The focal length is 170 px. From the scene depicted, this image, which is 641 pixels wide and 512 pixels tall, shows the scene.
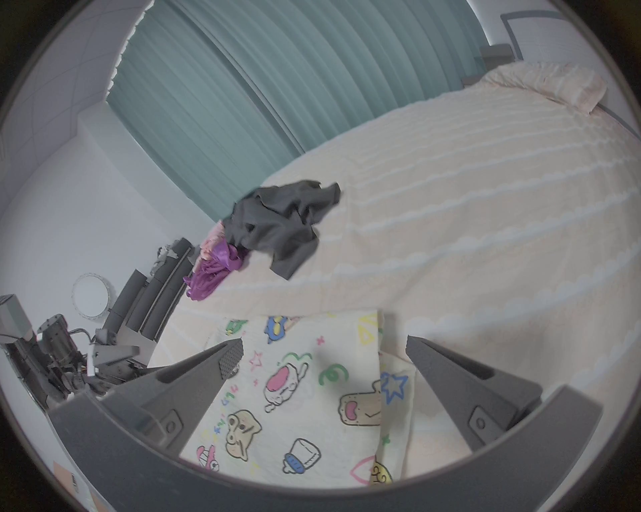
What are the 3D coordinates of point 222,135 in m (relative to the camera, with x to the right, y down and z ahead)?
(-0.886, -1.106, 1.245)

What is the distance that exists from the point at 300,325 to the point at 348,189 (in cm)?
30.4

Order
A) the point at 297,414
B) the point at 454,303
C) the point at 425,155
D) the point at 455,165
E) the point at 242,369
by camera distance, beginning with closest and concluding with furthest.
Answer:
the point at 297,414 → the point at 454,303 → the point at 242,369 → the point at 455,165 → the point at 425,155

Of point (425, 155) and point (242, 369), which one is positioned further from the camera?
point (425, 155)

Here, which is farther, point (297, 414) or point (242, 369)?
point (242, 369)

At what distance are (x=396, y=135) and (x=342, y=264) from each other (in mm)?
497

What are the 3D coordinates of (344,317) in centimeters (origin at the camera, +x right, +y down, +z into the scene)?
(1.9, 4.8, 13.1)

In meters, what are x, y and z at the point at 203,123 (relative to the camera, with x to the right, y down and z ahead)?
(-1.075, -1.224, 1.154)

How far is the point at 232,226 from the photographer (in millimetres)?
370

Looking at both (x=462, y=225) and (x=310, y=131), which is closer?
(x=462, y=225)

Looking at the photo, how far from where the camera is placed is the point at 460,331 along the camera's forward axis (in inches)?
4.23

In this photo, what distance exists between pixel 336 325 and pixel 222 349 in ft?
0.28

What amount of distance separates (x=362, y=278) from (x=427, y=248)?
0.08 metres

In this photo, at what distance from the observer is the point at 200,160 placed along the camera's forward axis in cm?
145.5

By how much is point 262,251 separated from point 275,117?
4.215 feet

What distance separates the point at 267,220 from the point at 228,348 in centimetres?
21.6

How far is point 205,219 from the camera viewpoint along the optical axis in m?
2.02

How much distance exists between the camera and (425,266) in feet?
0.53

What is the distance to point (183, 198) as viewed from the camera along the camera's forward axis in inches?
70.12

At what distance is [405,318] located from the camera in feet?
0.46

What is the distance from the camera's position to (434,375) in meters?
0.06

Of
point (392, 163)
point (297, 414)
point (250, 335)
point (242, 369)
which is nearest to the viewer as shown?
point (297, 414)

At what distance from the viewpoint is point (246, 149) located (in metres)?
1.34
